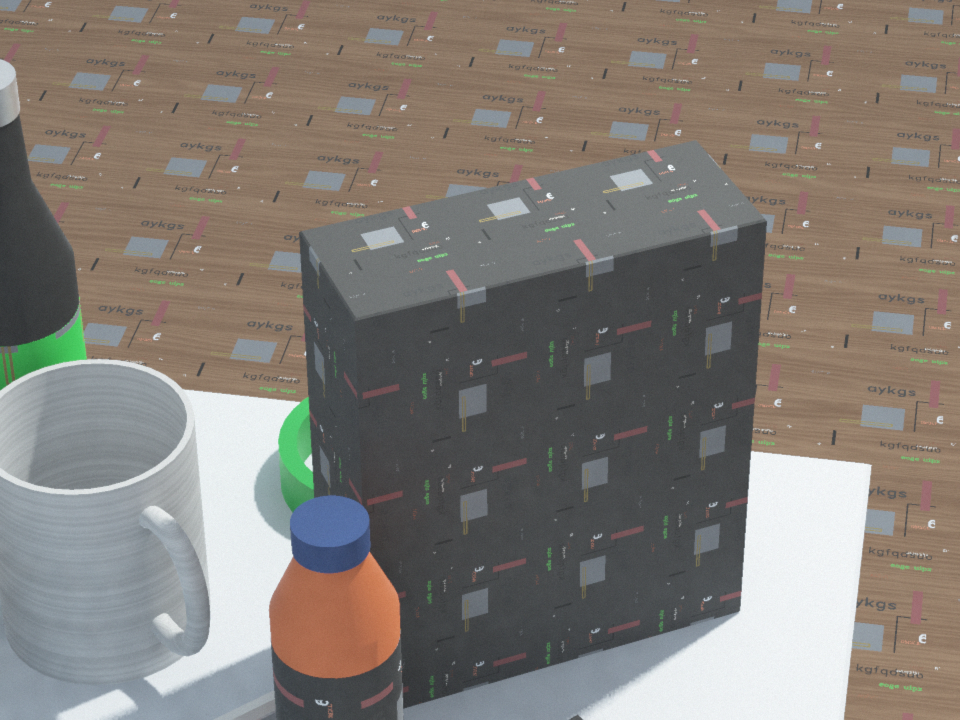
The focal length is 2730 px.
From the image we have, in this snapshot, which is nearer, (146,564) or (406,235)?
(406,235)

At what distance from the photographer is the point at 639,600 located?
1167mm

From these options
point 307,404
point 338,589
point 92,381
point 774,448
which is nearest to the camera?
point 338,589

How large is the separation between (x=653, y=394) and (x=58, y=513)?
24.6 centimetres

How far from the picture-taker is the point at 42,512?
43.62 inches

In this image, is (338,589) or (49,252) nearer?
(338,589)

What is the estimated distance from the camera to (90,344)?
276.4 centimetres

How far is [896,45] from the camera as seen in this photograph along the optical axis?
10.576ft

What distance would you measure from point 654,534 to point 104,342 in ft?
5.523

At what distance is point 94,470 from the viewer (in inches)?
47.41

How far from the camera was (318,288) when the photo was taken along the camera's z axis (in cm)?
106.0

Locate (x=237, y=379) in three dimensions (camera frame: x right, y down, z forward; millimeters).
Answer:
(-241, 19, 2716)

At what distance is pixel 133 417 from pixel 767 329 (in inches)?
65.11

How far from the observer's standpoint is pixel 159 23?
327.7cm

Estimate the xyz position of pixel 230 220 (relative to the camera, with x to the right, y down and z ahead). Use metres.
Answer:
(-0.269, -0.150, 2.940)

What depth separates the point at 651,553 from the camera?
45.43 inches

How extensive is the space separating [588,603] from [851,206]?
6.075 feet
